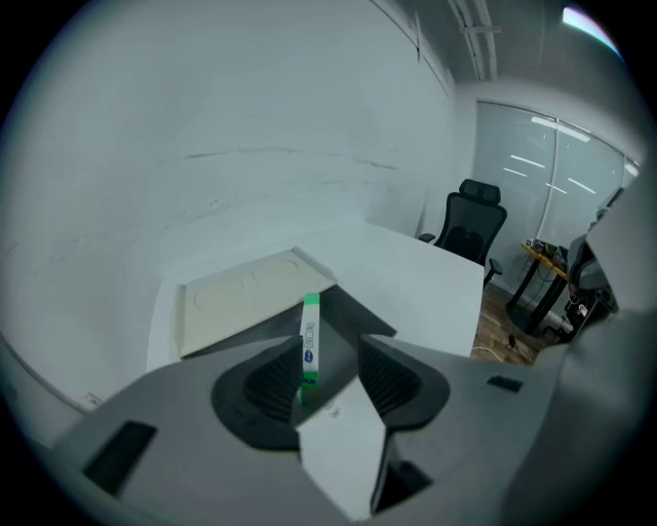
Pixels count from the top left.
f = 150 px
Of the spot at pixel [316, 236] and the spot at pixel [449, 208], the one nearer the lens is the spot at pixel [316, 236].
Of the spot at pixel [428, 221] and the spot at pixel [353, 160], the one nearer the lens is the spot at pixel [353, 160].
Of the spot at pixel [378, 132] and the spot at pixel [241, 303], the one nearer the lens is the spot at pixel [241, 303].
The distance from the camera to the spot at pixel [406, 205] is 104.1 cm.
